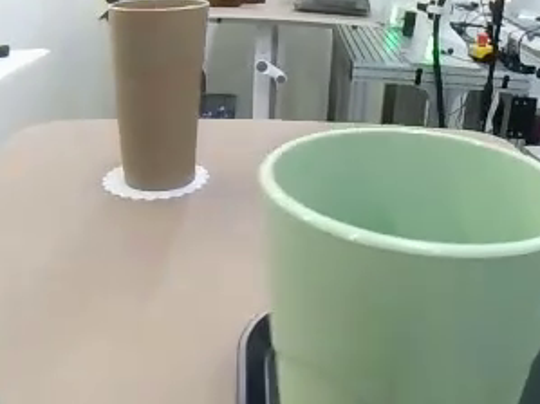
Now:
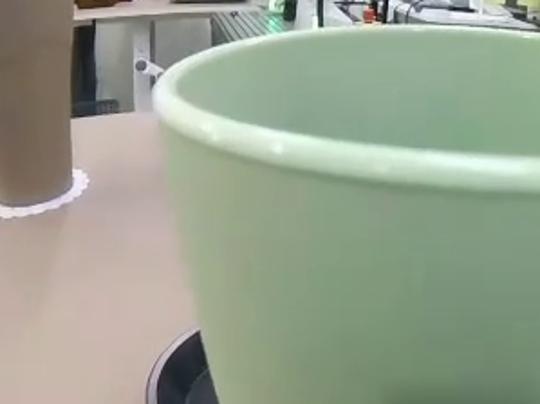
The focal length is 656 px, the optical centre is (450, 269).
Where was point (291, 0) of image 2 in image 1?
[410, 18]
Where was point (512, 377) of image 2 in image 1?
[393, 321]
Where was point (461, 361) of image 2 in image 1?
[372, 310]
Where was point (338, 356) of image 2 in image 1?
[325, 303]
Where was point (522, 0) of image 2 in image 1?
out of view
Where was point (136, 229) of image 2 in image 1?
[243, 224]
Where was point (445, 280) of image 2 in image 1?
[365, 276]
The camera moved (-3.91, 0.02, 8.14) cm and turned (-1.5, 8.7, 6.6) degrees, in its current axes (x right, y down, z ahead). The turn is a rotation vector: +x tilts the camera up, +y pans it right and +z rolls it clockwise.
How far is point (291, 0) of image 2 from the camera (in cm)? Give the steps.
In image 1: (410, 18)
Lens distortion: too large to triangulate
Estimated depth ≈ 195.7 cm
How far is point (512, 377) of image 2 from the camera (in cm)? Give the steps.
In image 1: (393, 321)
Lens distortion: small
Without the rotation = (393, 321) rotated by (1.5, -8.7, -6.6) degrees = (297, 317)
Parallax in x = 297 − 512 = -215 px
Pixels from centre = 297 − 450 = -153 px
Depth = (focal length × move right − pixels from centre × move ahead) ÷ parallax = (656 × (-3.91) − (-153) × 8.14) ÷ (-215) = (-2564.96 − (-1245.42)) ÷ (-215) = -1319.54 ÷ (-215) = 6.1 cm
